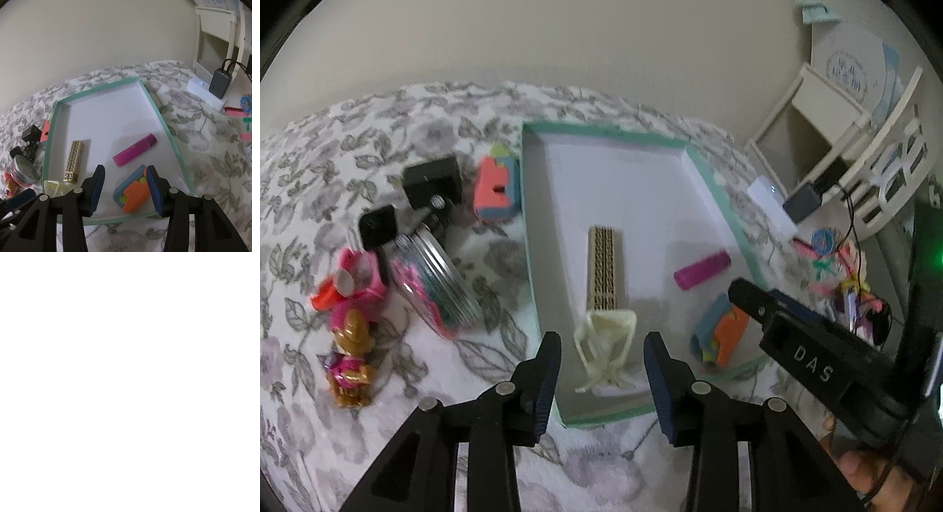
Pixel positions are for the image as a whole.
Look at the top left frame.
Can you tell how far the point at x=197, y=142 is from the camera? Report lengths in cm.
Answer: ~19.8 cm
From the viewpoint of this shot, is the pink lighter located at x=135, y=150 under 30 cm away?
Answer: yes
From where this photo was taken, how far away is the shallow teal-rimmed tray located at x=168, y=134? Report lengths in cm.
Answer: ~18.6 cm
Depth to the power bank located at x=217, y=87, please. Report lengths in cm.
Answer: ~21.1 cm
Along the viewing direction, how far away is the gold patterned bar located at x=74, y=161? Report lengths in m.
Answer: ~0.188 m
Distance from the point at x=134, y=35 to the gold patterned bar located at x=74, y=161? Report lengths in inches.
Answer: ~18.2 in
